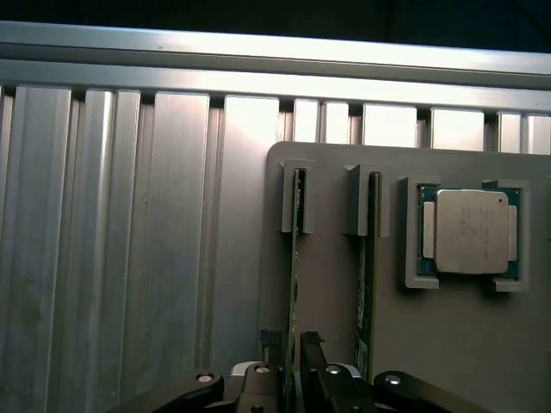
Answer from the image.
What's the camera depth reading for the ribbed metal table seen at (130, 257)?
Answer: 18.8 cm
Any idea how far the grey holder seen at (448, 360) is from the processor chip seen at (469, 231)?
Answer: 7.1 cm
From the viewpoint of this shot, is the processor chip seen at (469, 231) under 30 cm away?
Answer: yes
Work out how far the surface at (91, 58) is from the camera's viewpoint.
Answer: 19.2 cm
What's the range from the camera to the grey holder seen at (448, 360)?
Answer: 18.1 cm
